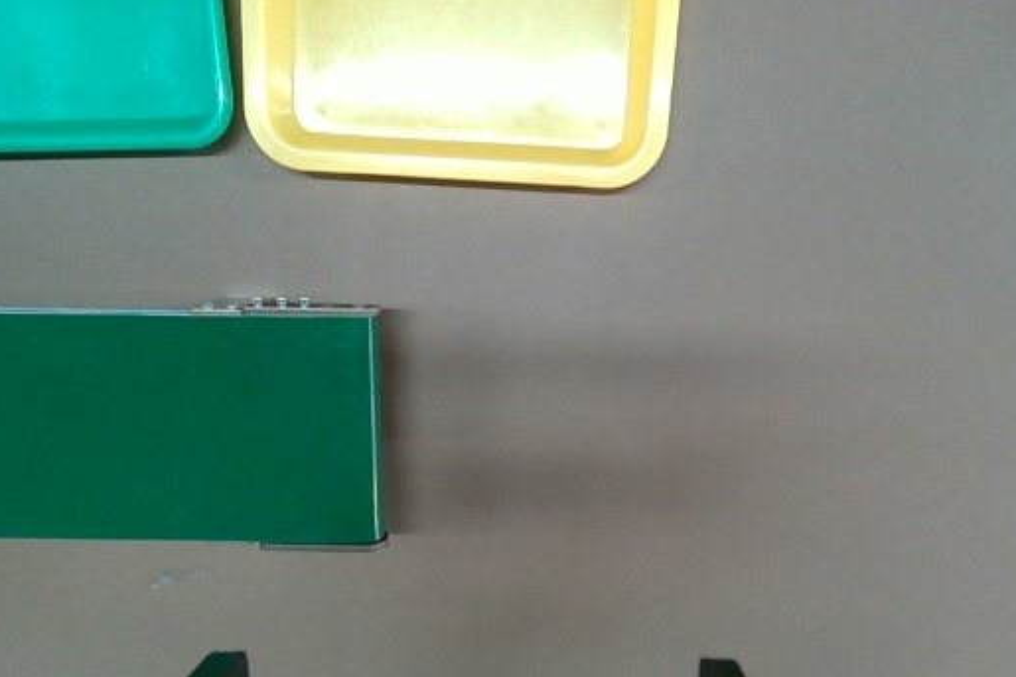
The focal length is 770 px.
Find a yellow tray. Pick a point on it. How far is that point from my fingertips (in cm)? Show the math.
Where the fingertips would meet: at (481, 676), depth ≈ 16.4 cm
Yellow tray: at (462, 50), depth ≈ 49.1 cm
Ahead = object depth − fingertip depth = 49.1 − 16.4 = 32.7 cm
Right of the fingertips ≈ -3.4 cm
Down from the fingertips ≈ -28.4 cm
Distance = √(ahead² + right² + down²) = √(32.7² + (-3.4)² + (-28.4)²) = 43.4 cm
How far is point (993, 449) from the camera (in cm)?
55.8
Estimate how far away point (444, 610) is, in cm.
59.0
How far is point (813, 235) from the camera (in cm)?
52.0
